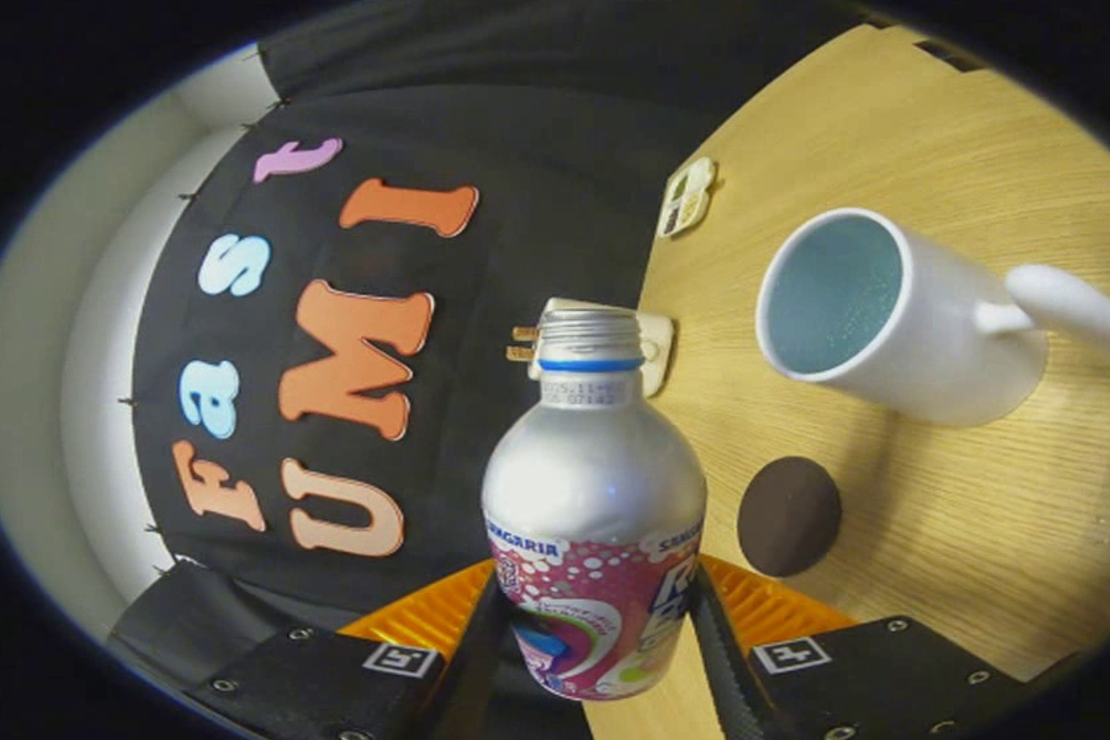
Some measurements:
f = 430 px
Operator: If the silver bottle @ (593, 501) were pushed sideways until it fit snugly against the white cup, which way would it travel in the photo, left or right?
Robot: right
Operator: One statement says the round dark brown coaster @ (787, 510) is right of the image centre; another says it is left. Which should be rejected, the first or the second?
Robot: the second
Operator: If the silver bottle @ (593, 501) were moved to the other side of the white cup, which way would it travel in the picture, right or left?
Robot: right
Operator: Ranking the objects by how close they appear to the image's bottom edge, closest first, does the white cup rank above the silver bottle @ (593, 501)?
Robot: no
